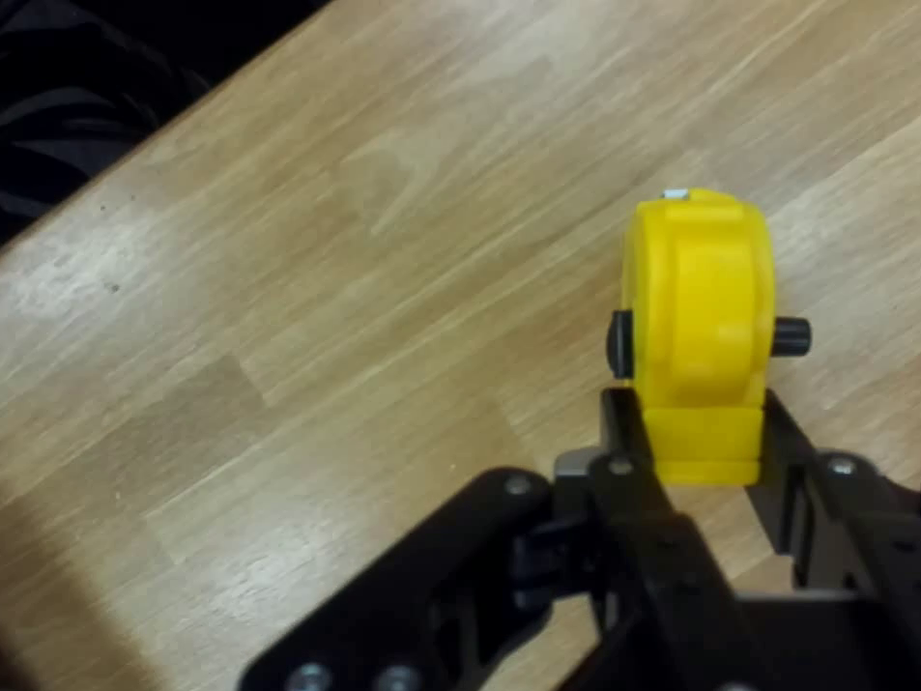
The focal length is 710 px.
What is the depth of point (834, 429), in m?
0.202
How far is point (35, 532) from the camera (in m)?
0.222
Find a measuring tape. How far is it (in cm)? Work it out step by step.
Location: (710, 309)
Edges: (683, 485), (734, 197)
Span in pixels = √((734 − 683)² + (485 − 197)²) = 292 px
Actual span ≈ 6.3 cm
Depth = focal length × actual span ÷ span in pixels = 710 × 6.3 ÷ 292 = 15.3 cm
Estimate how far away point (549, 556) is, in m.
0.118
